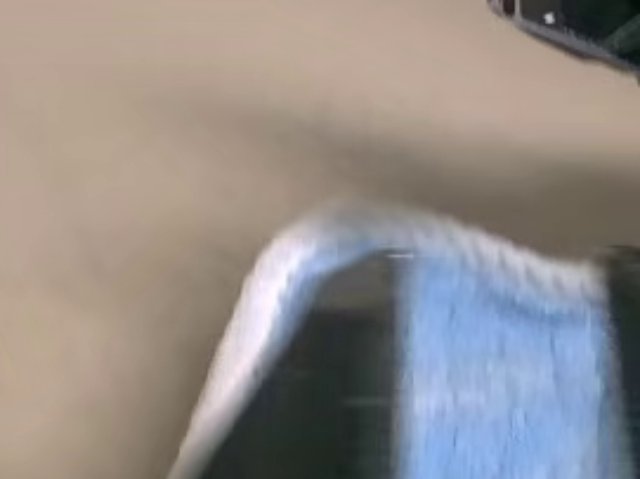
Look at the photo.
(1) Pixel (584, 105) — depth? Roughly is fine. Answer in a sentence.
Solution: Its depth is about 45 centimeters.
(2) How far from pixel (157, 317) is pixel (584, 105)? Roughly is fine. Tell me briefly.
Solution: Just about 27 centimeters.
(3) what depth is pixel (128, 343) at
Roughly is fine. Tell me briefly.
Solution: 25 centimeters.
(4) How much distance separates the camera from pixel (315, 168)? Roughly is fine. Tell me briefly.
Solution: About 35 centimeters.
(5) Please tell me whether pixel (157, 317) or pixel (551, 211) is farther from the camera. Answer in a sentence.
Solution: The more distant is pixel (551, 211).
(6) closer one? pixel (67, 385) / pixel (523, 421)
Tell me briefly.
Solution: Should be pixel (523, 421).
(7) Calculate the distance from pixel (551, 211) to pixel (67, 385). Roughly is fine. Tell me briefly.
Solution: About 19 centimeters apart.
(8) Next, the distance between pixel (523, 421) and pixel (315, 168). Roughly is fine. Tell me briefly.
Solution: roughly 17 centimeters
